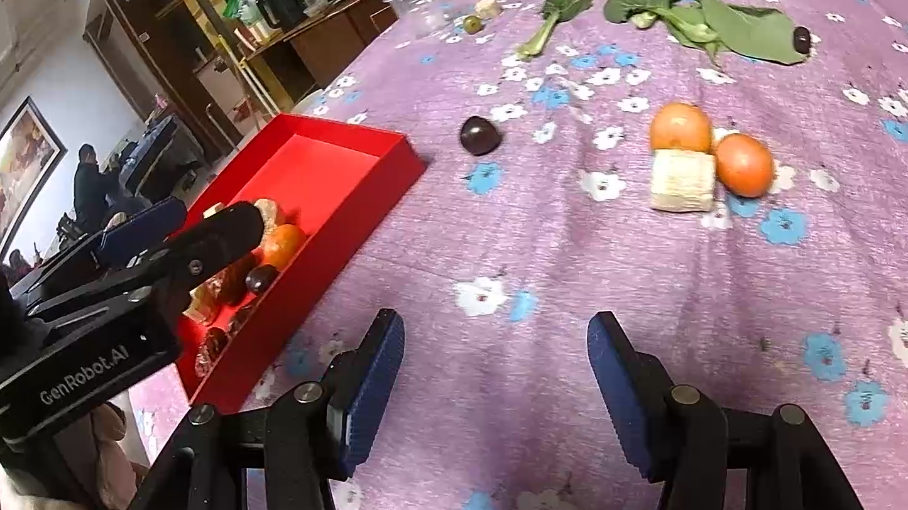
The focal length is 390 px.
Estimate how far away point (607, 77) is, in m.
0.275
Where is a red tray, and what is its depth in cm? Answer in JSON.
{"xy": [333, 176], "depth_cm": 31.3}
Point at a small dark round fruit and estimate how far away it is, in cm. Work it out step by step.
Location: (480, 135)
Edges: (464, 122), (493, 150)
Span in the image = √((493 − 464)² + (150 − 122)²) = 40 px
True span ≈ 2.8 cm
Depth = focal length × true span ÷ span in the image = 390 × 2.8 ÷ 40 = 27.3 cm
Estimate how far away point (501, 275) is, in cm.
19.4
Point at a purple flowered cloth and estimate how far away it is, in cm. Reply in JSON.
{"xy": [445, 507], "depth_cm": 12.4}
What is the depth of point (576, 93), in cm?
27.0
